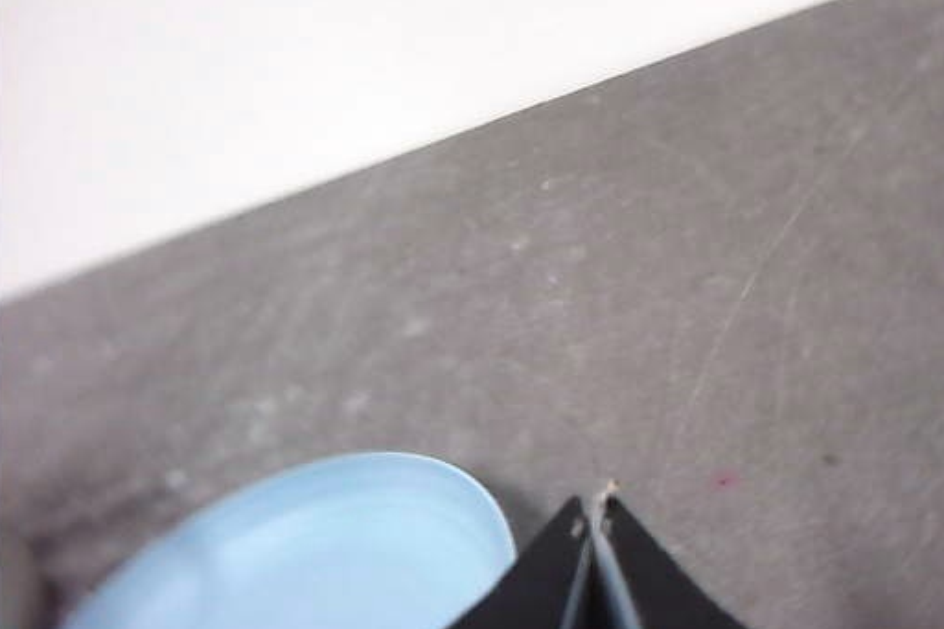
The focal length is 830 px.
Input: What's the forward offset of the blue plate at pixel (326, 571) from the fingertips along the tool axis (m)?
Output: 0.160
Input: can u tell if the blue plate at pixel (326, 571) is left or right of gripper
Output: left
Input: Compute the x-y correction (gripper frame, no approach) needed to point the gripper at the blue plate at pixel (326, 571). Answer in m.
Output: left by 0.104, down by 0.124
